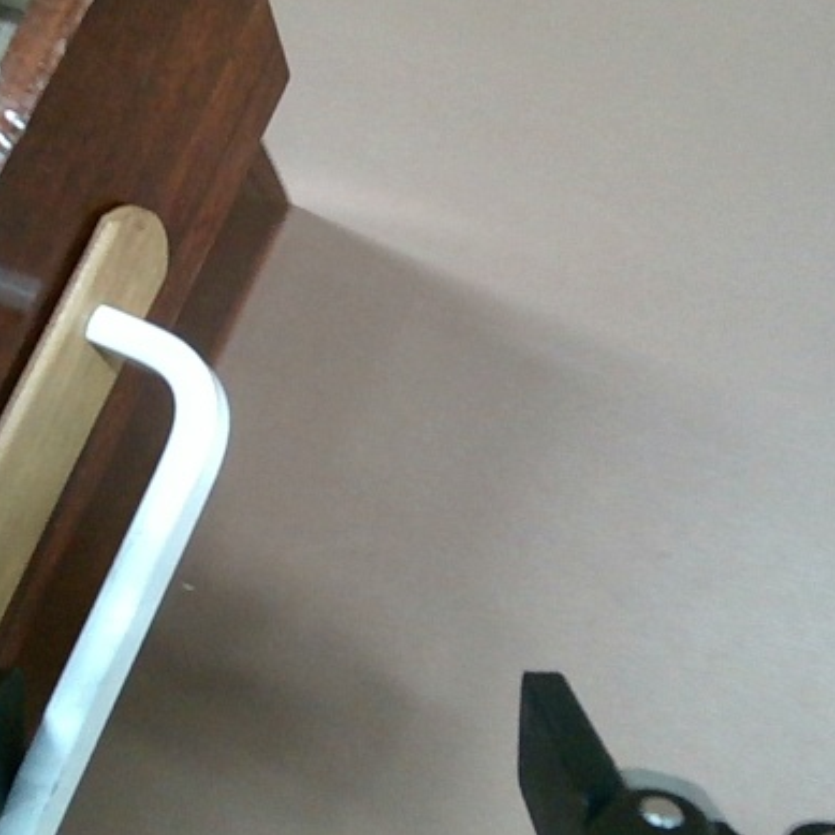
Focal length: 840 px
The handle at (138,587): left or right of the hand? Left, I think.
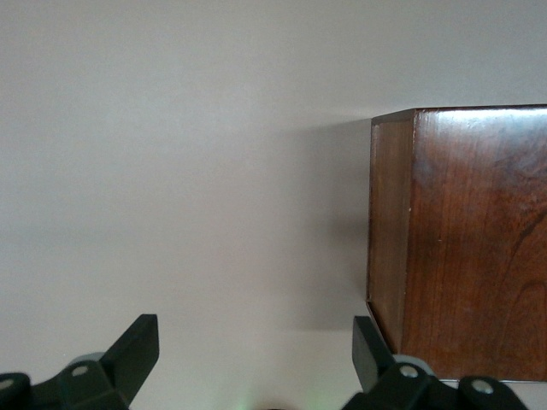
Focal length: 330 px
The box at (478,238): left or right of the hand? Right, I think.
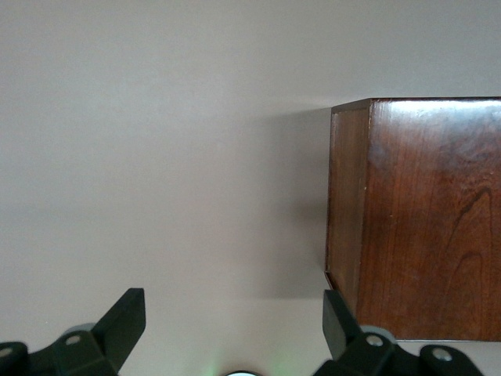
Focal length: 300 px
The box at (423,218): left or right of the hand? Right, I think.
